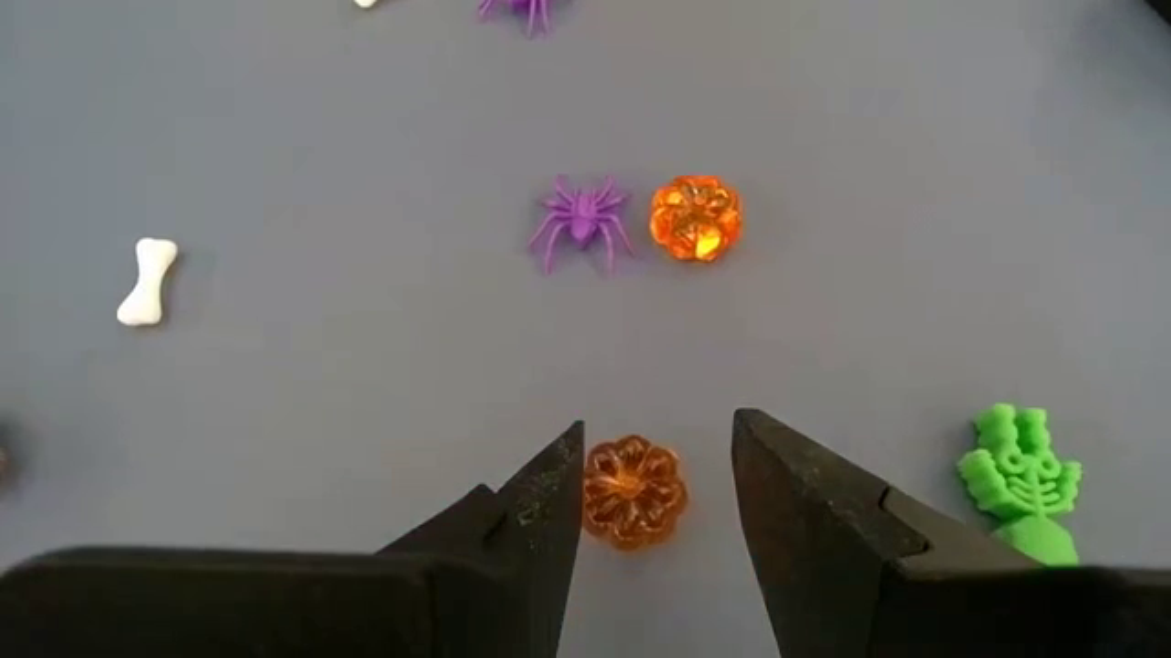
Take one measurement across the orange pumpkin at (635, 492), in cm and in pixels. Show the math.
Actual size ≈ 2.3 cm
Edges: (635, 435), (635, 549)
Size in the image = 549 - 435 = 114 px
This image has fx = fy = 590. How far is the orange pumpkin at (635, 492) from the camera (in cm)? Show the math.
Distance = focal length * actual size / size in the image = 590 * 2.3 / 114 = 11.9 cm
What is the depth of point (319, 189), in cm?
17.0
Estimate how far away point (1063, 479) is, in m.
0.117
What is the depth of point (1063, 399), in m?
0.134
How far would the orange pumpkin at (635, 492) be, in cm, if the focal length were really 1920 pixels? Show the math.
Distance = focal length * actual size / size in the image = 1920 * 2.3 / 114 = 38.7 cm
